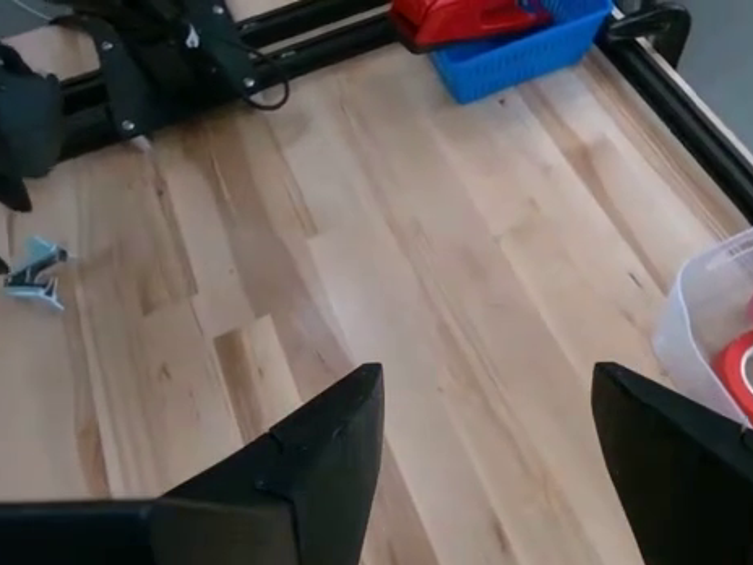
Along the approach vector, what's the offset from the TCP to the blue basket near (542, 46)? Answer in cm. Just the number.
39.3
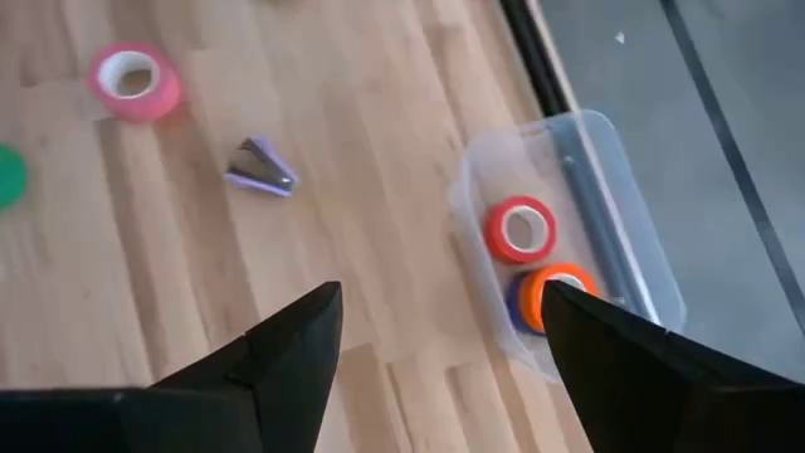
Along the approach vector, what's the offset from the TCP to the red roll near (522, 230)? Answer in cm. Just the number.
26.0
